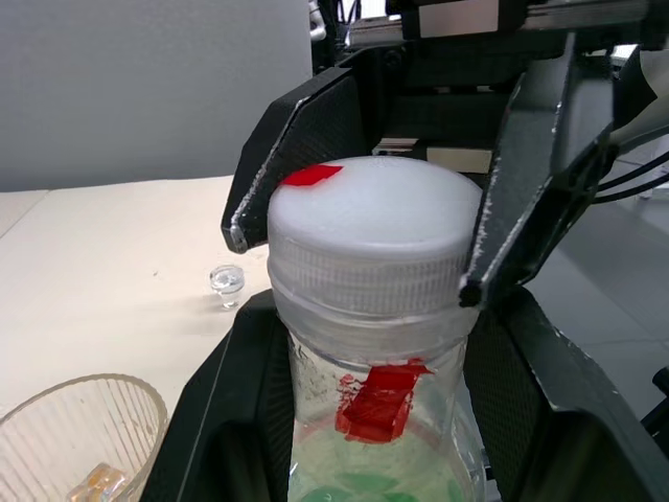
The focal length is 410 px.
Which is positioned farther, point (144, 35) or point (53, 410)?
point (144, 35)

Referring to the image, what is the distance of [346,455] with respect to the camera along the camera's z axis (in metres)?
0.078

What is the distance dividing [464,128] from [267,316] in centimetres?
7.9

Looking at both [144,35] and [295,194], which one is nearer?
[295,194]

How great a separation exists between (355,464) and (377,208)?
50 millimetres

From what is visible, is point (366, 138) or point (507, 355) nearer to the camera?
point (507, 355)

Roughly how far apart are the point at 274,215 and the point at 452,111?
0.236 feet

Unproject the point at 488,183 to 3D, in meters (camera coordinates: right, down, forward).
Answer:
(0.024, -0.010, 0.064)

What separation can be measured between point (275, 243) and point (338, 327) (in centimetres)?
1.6

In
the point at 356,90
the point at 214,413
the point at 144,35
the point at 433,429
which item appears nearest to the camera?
the point at 214,413

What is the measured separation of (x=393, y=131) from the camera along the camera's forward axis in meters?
0.124

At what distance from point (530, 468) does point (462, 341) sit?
0.021m

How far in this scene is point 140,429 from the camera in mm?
192

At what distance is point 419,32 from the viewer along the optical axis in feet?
0.340

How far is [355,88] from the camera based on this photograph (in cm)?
10.7

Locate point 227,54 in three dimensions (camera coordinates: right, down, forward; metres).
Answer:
(-0.157, -0.283, 0.587)

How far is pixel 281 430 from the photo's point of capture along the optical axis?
0.066 m

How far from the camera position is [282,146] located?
75 millimetres

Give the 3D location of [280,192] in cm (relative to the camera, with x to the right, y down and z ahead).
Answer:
(-0.9, -1.0, 6.9)

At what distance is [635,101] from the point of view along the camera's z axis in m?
0.235

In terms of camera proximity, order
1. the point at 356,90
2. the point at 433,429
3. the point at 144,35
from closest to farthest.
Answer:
the point at 433,429 < the point at 356,90 < the point at 144,35

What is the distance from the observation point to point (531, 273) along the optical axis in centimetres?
6.8

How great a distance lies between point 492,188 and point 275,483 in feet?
0.187
